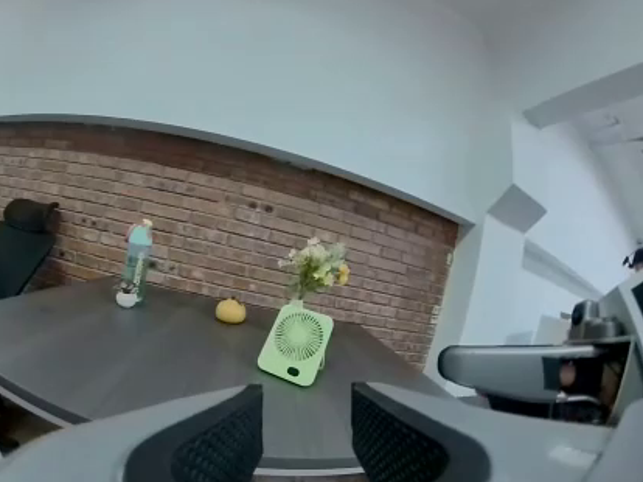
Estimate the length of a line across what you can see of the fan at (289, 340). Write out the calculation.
True size ≈ 13.3 cm
Endpoints: (270, 333), (323, 354)
Size in pixels = sqrt((323 - 270)^2 + (354 - 333)^2) = 57 px
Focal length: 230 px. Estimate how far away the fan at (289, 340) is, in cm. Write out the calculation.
Depth = focal length * true size / size in pixels = 230 * 13.3 / 57 = 53.7 cm
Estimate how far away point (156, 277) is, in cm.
93.0
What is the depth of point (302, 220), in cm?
107.1
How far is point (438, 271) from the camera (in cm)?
127.9
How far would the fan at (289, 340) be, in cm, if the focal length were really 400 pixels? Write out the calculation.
Depth = focal length * true size / size in pixels = 400 * 13.3 / 57 = 93.3 cm
